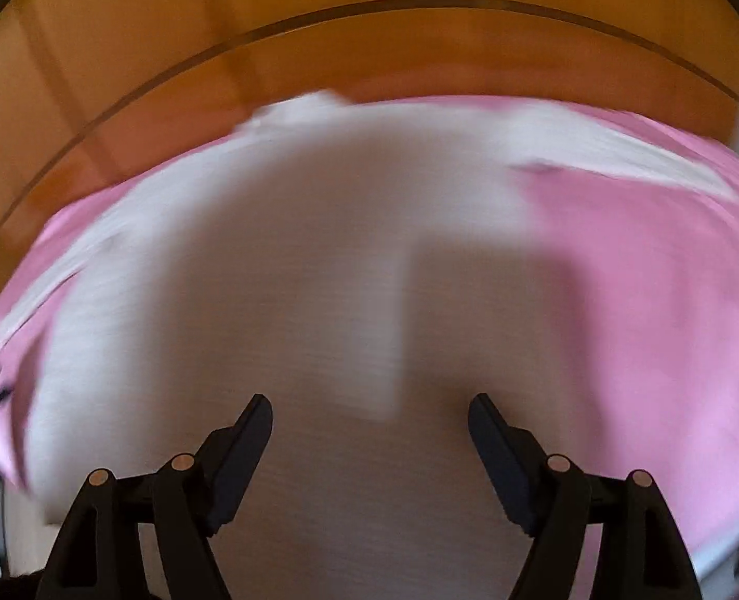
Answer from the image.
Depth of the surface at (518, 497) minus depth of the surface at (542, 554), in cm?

2.6 centimetres

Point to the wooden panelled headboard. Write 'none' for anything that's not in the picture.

(317, 49)

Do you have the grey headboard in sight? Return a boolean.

false

